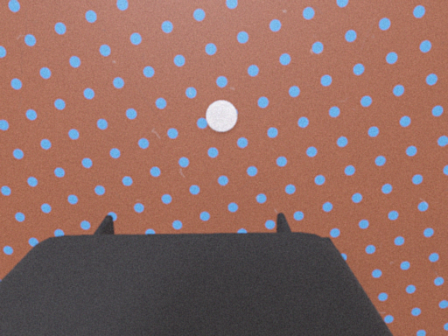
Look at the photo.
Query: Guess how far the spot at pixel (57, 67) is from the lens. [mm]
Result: Relative to the camera, the spot at pixel (57, 67) sits at a depth of 255 mm.
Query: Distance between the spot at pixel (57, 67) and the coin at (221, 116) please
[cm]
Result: The straight-line distance between the spot at pixel (57, 67) and the coin at (221, 116) is 12.1 cm.
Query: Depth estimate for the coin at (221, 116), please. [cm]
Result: The depth of the coin at (221, 116) is 26.1 cm.
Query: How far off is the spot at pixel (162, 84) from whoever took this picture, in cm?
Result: From the lens, the spot at pixel (162, 84) is about 25.8 cm away.
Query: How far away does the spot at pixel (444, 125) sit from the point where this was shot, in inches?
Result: The spot at pixel (444, 125) has a depth from the camera of 10.3 in.
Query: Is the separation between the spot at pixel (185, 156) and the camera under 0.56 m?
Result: yes
